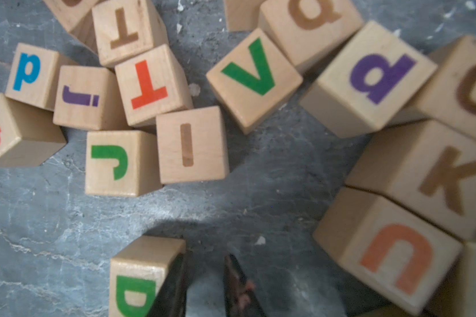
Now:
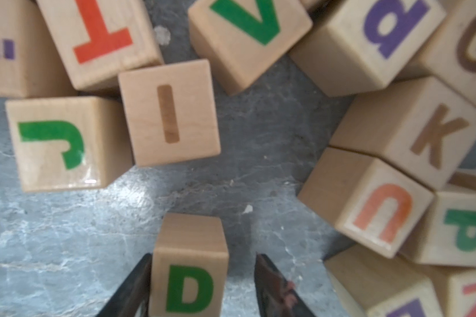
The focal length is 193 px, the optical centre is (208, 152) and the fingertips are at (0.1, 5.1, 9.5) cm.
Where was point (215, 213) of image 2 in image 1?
[228, 239]
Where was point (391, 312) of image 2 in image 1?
out of view
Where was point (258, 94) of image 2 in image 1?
[270, 134]
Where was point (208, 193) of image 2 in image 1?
[223, 219]
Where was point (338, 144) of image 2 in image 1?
[351, 183]
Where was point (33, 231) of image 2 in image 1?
[85, 231]
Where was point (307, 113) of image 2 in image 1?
[319, 153]
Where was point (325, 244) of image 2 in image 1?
[350, 297]
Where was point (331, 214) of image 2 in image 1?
[338, 252]
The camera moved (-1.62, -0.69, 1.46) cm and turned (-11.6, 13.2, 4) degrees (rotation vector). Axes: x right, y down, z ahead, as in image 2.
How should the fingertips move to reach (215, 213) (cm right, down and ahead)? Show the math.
Same point in image 1: (228, 239)
Lens distortion: small
With the camera's turn undone = (228, 239) rotated by (11.6, -13.2, -4) degrees = (188, 195)
Disparity in x = 188 - 215 = -27 px
Pixels from centre = 188 - 208 = -20 px
Depth = (focal length * move right - pixels from centre * move ahead) / disparity = (193 * (-1.62) - (-20) * 1.46) / (-27) = (-312.66 - (-29.2)) / (-27) = -283.46 / (-27) = 10.5 cm
Right of the camera: about 0.4 cm
Down from the camera: about 3.1 cm
Offset = (right, down, depth) - fingertips = (0.4, 3.1, 10.5) - (0.1, 5.1, 9.5) = (0.3, -2.0, 1.0) cm
Between the fingers? no
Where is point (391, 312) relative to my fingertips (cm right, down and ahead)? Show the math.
Same point in image 1: out of view, so can't triangulate
Estimated depth: about 8.2 cm
Right of the camera: about 7.8 cm
Down from the camera: about 6.3 cm
Offset = (right, down, depth) - fingertips = (7.8, 6.3, 8.2) - (0.1, 5.1, 9.5) = (7.7, 1.2, -1.3) cm
Between the fingers? no
